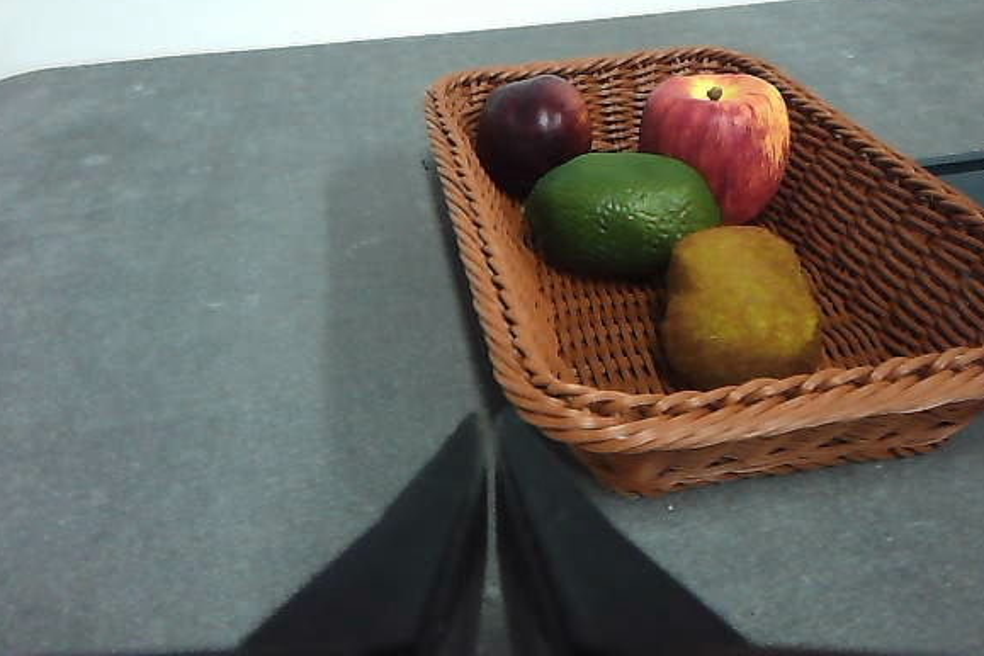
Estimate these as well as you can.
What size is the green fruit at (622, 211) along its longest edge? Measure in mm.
85 mm.
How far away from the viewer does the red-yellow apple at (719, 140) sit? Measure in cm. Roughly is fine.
35 cm from the camera.
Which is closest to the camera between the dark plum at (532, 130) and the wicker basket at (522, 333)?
The wicker basket is closer.
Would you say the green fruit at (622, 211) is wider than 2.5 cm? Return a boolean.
True
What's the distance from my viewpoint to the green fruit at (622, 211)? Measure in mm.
Roughly 317 mm.
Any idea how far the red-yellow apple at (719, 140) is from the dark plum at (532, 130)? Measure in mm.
Around 90 mm, point to point.
